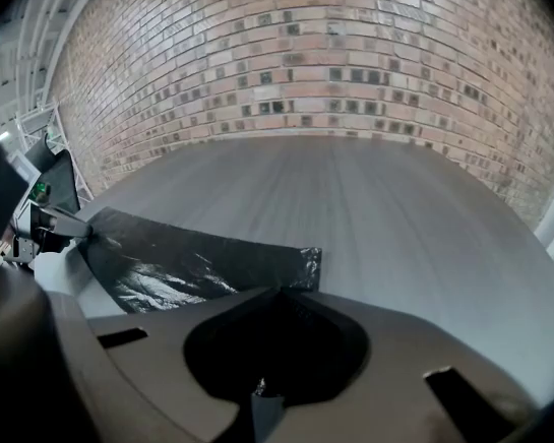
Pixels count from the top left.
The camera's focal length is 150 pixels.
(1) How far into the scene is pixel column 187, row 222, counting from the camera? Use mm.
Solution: 194
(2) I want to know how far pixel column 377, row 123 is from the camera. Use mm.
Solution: 450
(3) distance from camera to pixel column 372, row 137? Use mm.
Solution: 489
